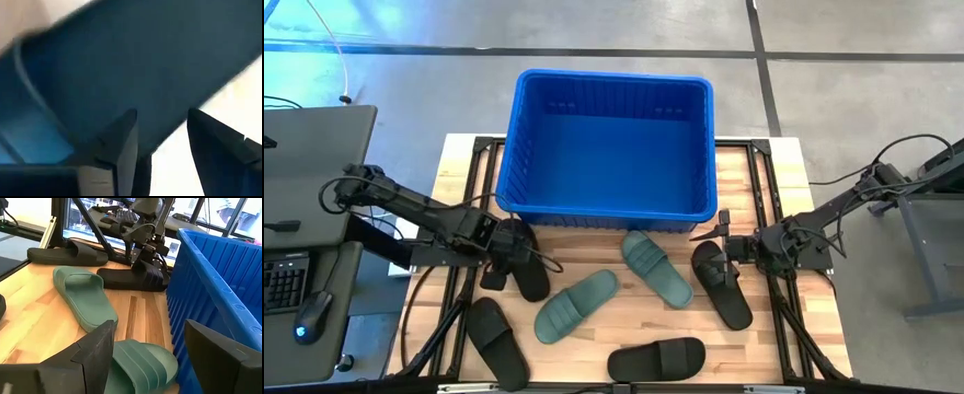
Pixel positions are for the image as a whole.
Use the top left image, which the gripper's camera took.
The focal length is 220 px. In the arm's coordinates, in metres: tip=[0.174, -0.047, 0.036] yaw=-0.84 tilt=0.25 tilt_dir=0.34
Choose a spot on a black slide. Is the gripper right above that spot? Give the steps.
Black slide: pixel (152, 58)
Spot straight below the gripper: (159, 107)
Gap right in the picture ≈ -0.004 m
Gap up in the picture ≈ 0.029 m
Picture right, in the arm's axes = (cos(yaw), sin(yaw)) = (cos(-0.84), sin(-0.84)) = (0.667, -0.745)
Picture up, in the arm's axes = (-sin(yaw), cos(yaw)) = (0.745, 0.667)
Move = gap right × picture right + gap up × picture up = -0.004 × (0.667, -0.745) + 0.029 × (0.745, 0.667) = (0.019, 0.022) m
Target = tip + move = (0.174, -0.047) + (0.019, 0.022) = (0.193, -0.025) m
Distance to move = √(0.019² + 0.022²) = 0.029 m
Lined up (within 0.02 m)? 0.029 ≥ 0.02, so no
